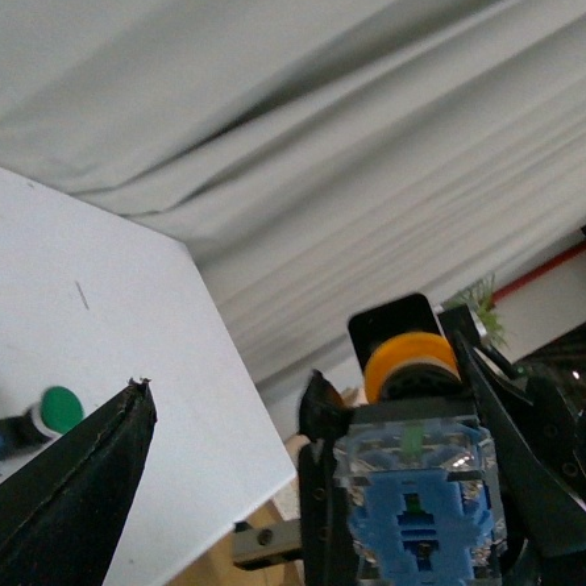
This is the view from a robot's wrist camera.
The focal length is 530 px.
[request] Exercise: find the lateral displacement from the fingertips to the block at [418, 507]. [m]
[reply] 0.013 m right
